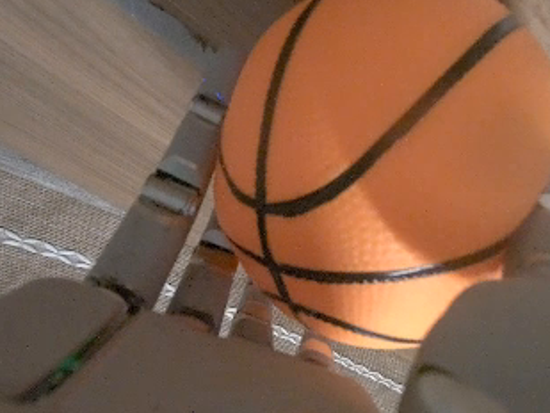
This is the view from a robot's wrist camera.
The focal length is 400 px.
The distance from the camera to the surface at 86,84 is 24.9 centimeters.
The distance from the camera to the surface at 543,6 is 13.2 centimeters.
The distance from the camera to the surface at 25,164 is 37.5 centimeters.
